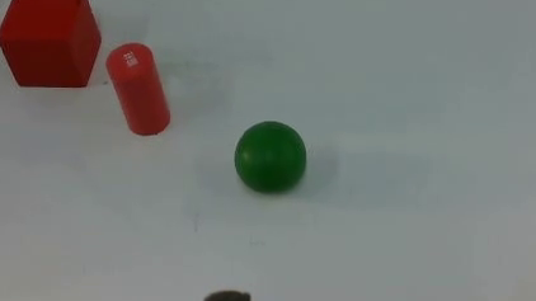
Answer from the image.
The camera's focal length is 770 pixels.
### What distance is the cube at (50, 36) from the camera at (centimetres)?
50.5

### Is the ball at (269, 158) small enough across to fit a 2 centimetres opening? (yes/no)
No.

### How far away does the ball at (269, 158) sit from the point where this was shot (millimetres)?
453

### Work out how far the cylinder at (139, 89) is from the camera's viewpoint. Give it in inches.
18.8

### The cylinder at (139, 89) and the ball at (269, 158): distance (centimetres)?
9.5

